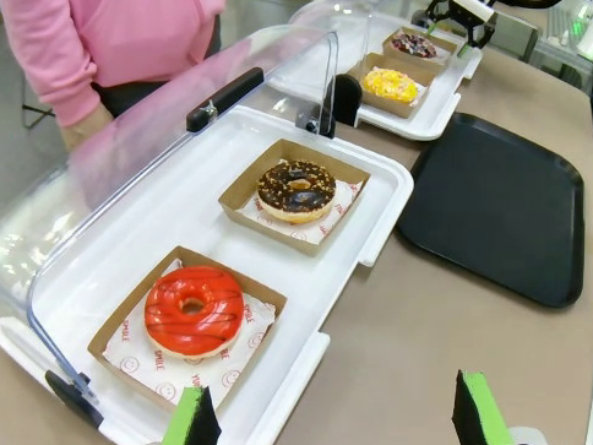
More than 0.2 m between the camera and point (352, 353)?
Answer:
yep
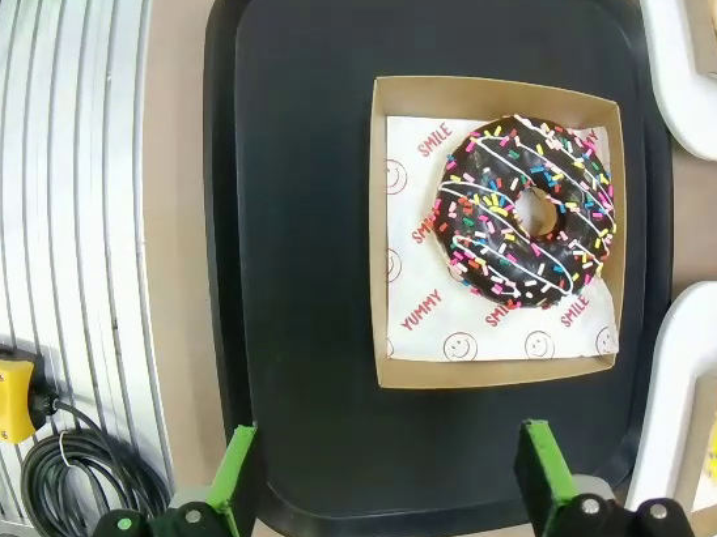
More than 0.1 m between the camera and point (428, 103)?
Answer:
yep
